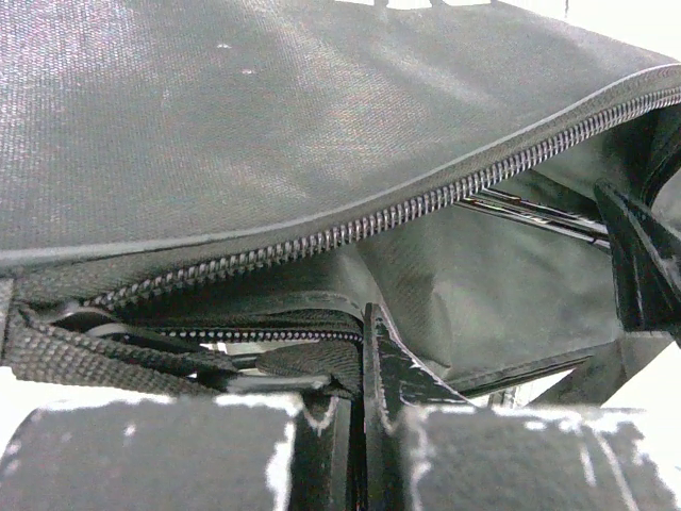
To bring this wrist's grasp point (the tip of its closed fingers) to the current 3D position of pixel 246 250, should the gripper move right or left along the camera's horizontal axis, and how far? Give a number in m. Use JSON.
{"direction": "left", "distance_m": 0.027}

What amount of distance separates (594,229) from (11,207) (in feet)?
0.993

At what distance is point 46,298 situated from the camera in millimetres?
90

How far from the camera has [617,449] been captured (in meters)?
0.030

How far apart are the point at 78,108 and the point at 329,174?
0.237 ft

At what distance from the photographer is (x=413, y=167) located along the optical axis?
116 millimetres

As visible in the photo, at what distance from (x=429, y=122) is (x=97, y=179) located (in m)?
0.087

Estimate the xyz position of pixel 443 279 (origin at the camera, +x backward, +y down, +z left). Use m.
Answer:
(-0.279, 0.015, -0.063)

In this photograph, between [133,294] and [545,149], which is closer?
[133,294]

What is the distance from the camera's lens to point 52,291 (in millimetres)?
91

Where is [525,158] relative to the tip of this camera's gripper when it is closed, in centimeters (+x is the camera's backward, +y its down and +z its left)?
(3.5, -4.4, -4.0)

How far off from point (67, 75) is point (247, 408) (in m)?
0.141

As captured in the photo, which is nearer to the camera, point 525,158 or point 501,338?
point 525,158

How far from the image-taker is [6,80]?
132 mm

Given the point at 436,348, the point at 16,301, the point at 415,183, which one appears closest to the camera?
the point at 16,301

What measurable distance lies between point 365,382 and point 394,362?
0.041 ft

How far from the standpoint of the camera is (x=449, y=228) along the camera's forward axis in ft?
0.921

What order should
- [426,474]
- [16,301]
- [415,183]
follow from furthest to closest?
[415,183]
[16,301]
[426,474]

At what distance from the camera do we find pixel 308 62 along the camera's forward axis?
0.502 feet

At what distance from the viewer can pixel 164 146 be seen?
0.407ft

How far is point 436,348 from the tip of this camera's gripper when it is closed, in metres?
0.146

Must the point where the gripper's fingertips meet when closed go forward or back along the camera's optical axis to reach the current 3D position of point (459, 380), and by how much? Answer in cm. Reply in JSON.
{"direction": "forward", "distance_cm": 13.8}

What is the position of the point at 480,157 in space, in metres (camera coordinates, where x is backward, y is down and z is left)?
(-0.113, -0.024, -0.035)

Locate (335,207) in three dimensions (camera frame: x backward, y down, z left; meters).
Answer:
(-0.111, -0.012, 0.001)

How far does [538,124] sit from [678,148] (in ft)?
0.425

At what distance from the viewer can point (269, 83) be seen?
145mm
